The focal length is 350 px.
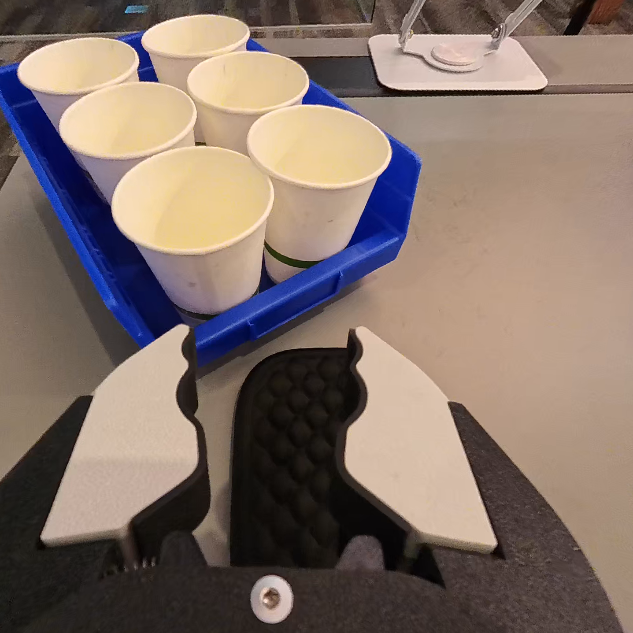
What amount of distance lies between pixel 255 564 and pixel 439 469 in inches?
6.11

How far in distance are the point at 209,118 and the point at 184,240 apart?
0.296ft

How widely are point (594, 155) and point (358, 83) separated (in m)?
0.297

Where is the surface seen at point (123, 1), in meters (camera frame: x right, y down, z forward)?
(-1.432, -2.276, 2.673)

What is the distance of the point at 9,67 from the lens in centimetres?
28.5

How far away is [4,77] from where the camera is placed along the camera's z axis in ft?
0.924

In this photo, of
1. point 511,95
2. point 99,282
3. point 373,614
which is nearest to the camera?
point 373,614

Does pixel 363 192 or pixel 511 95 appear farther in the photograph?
pixel 511 95

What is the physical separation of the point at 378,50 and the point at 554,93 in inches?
9.69

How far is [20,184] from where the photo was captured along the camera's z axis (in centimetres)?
35.5

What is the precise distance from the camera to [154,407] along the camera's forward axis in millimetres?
81

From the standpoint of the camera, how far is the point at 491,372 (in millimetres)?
282

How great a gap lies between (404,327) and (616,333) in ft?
0.555

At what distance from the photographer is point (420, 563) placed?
6.1 centimetres

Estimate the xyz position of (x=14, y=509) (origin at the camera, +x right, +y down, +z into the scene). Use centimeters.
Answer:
(-5.4, 3.5, 5.5)

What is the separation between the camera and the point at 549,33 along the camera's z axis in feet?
8.339

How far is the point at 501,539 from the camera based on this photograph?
62mm

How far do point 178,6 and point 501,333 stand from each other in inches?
133.71

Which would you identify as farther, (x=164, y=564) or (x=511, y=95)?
(x=511, y=95)

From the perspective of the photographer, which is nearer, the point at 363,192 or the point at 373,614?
the point at 373,614

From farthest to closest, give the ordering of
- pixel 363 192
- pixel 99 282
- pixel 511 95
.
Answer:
pixel 511 95 > pixel 363 192 > pixel 99 282

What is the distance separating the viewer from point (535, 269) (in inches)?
13.77

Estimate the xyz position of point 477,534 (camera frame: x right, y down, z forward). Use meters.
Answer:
(0.028, 0.039, 0.062)
